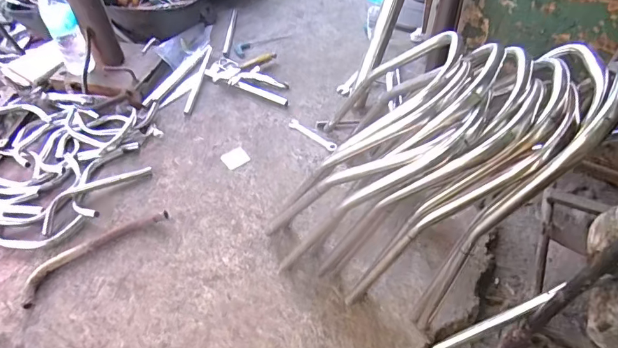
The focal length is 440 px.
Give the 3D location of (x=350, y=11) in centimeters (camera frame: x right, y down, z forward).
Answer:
(15.2, -60.4, 163.6)

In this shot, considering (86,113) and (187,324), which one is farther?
(86,113)

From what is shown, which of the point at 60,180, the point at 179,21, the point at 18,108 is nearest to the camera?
the point at 60,180

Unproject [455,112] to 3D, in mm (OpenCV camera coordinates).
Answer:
(207, -87, 621)

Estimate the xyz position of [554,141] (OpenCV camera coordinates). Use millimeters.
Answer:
(302, -39, 541)

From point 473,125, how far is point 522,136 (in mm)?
64

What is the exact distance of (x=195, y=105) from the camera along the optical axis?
1.307 m

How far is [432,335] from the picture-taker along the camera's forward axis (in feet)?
2.642

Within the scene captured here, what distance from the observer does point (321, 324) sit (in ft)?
2.725

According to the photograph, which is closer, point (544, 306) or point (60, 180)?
point (544, 306)

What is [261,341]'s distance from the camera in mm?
812

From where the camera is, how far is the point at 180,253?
95.9 centimetres

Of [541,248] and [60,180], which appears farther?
[60,180]

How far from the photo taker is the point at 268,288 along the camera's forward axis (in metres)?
0.890

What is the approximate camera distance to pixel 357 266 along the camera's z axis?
2.965 feet

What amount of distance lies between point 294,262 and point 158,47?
89.5cm

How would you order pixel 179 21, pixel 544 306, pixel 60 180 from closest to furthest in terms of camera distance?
pixel 544 306 < pixel 60 180 < pixel 179 21

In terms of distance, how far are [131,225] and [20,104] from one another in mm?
580

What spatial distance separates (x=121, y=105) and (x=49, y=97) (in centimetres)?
23.3

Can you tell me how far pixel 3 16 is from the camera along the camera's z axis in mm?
1958

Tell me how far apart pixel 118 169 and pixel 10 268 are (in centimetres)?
32.6

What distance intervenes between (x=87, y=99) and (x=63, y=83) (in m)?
0.152

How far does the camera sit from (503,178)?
1.929ft
